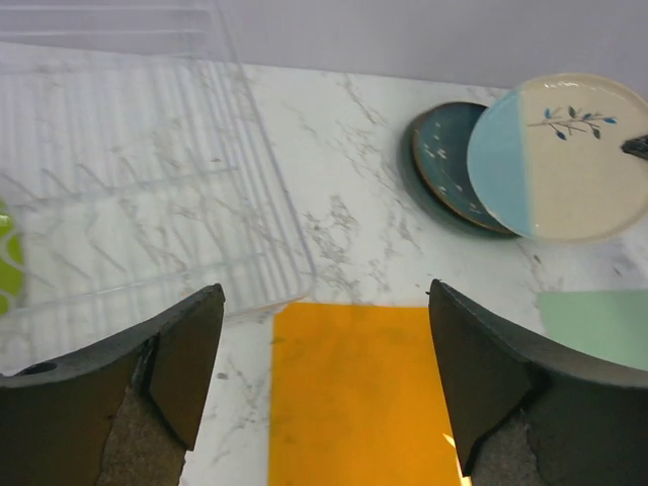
Moving the small lime green plate located at [12, 258] horizontally to reach the dish rack located at [145, 194]: right or left?
Answer: right
If the gripper moves 6 centimetres forward, will its fingertips overshoot the small lime green plate located at [12, 258]?
Answer: no
